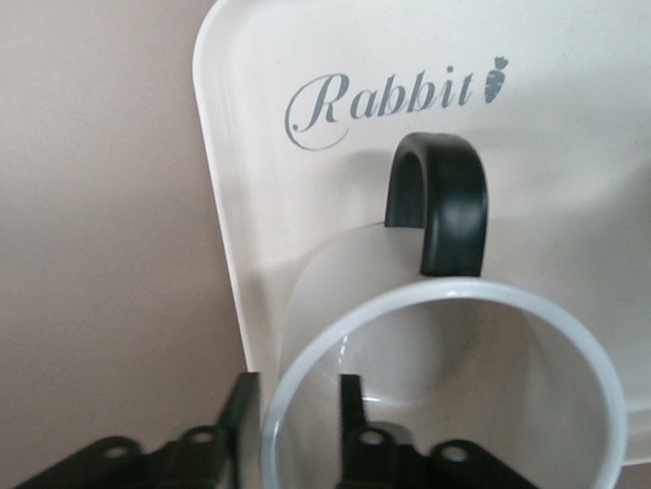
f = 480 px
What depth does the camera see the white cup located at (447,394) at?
20.7 cm.
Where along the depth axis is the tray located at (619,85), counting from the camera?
18.1 cm.
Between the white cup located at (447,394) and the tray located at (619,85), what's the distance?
14.2 cm.
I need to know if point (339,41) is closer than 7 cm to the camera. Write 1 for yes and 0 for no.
0
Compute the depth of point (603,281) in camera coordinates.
20.4 cm.
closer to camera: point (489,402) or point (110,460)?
Point (110,460).
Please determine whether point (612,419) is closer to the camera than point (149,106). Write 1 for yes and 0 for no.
1
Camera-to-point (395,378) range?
20.8 cm.
